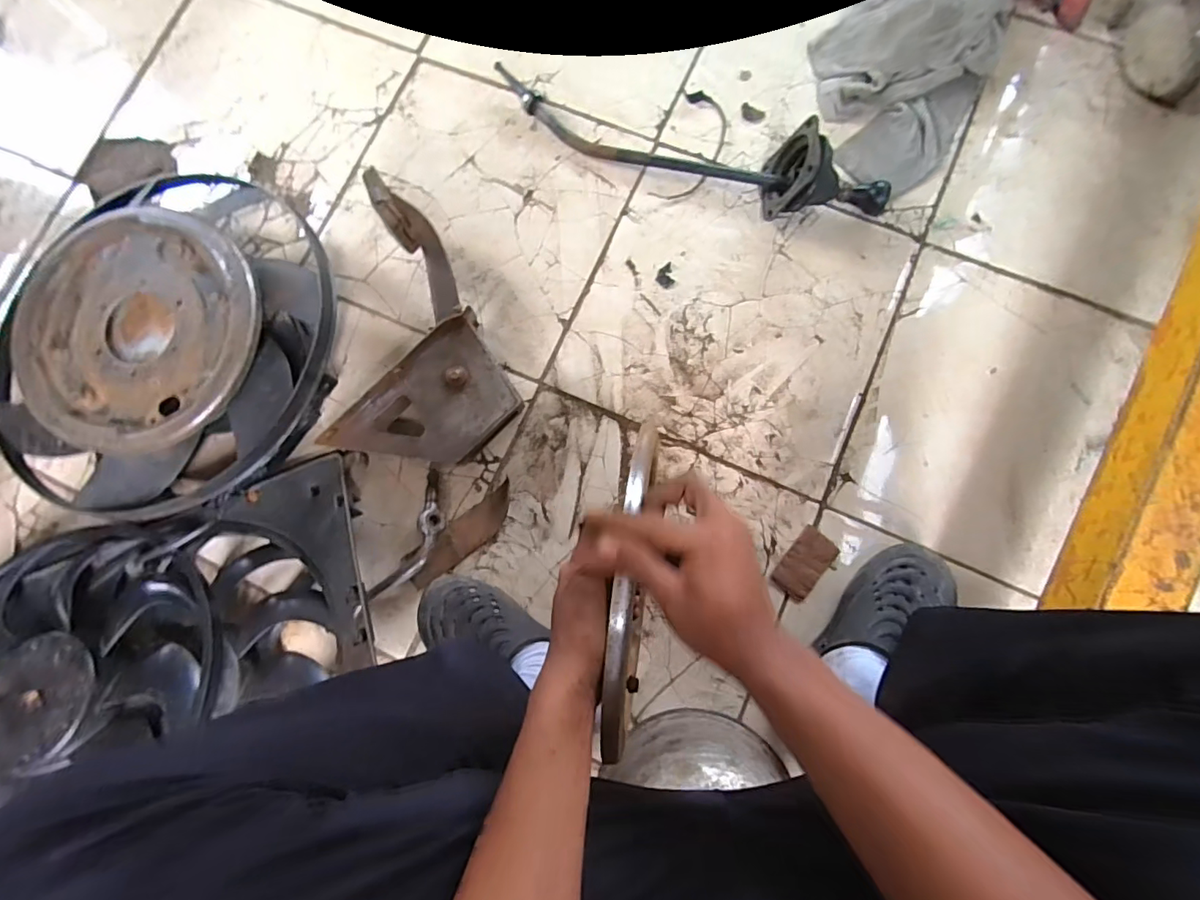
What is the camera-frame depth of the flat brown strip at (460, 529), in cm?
68.5
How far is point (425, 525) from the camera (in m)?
0.66
